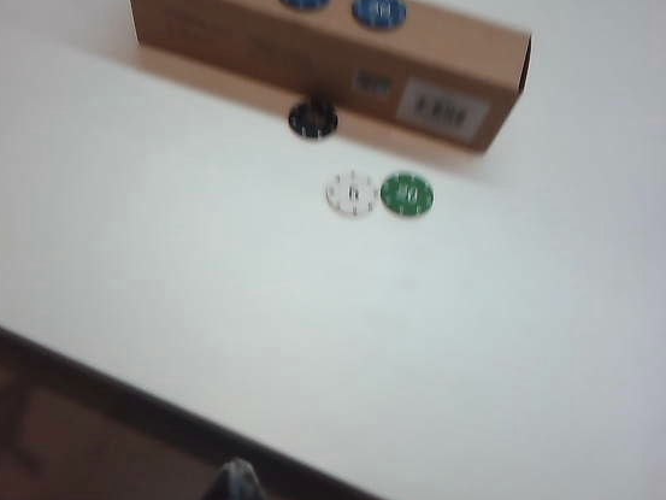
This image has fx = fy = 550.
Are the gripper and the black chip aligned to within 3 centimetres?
no
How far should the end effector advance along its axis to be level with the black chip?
35.9 centimetres
